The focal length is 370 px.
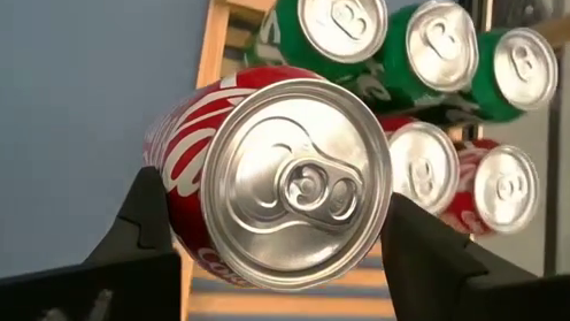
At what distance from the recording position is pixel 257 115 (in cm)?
8.4

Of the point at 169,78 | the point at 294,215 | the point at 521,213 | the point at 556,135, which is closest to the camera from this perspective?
the point at 294,215

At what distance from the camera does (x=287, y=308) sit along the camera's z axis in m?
0.30

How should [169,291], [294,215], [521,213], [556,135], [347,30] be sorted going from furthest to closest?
[556,135] → [521,213] → [347,30] → [294,215] → [169,291]

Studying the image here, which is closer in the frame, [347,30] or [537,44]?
[347,30]

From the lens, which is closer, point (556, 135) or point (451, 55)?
point (451, 55)

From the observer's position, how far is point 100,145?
266 millimetres

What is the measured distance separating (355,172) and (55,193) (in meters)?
0.24

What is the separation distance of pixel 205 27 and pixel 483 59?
7.94 inches

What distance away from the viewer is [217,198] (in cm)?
8.2

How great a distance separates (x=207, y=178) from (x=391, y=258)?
0.05m

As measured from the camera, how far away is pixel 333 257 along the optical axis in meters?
0.09

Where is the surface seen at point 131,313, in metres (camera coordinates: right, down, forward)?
(-0.023, 0.022, 0.055)

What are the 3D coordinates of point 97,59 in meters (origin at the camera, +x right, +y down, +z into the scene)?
(-0.139, -0.075, 0.267)

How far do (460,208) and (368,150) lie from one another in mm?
146

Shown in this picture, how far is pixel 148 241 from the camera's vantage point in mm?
67

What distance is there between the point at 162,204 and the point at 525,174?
0.720ft

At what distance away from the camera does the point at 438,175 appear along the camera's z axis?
0.20m

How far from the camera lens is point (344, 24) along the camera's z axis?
19.0cm

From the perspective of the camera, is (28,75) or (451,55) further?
(28,75)

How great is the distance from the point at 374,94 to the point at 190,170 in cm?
17.4

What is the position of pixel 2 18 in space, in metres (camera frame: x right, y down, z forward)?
(-0.197, -0.098, 0.247)

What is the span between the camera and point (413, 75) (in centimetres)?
20.6
